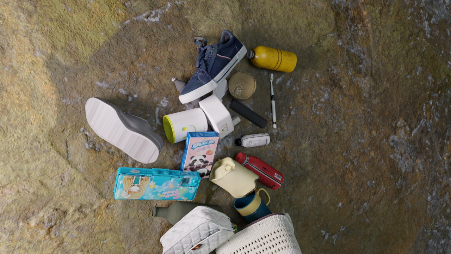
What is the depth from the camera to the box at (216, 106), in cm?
96.1
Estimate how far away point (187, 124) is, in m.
0.89
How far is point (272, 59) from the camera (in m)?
1.03
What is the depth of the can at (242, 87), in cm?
101.6
